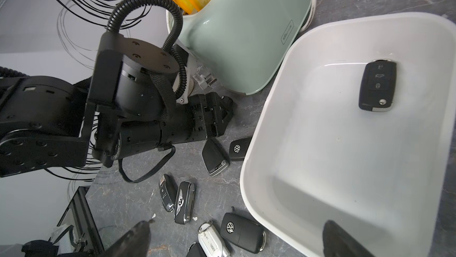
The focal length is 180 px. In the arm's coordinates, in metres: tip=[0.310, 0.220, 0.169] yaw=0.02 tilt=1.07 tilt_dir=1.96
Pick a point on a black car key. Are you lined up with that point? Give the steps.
Black car key: at (379, 74)
Spot straight below the gripper: (309, 227)
Gap right in the image ≈ 0.115 m
Gap up in the image ≈ 0.156 m
Image right, in the arm's axes = (cos(yaw), sin(yaw)) = (cos(0.02), sin(0.02)) = (1.000, 0.020)
Image up, in the arm's axes = (-sin(yaw), cos(yaw)) = (-0.020, 1.000)
Move = gap right · image right + gap up · image up = 0.115 · (1.000, 0.020) + 0.156 · (-0.020, 1.000) = (0.112, 0.158) m
New position = tip + move = (0.310, 0.220) + (0.112, 0.158) = (0.422, 0.378) m
Distance to move = √(0.112² + 0.158²) = 0.194 m
Lined up (within 0.02 m)? 0.194 ≥ 0.02, so no
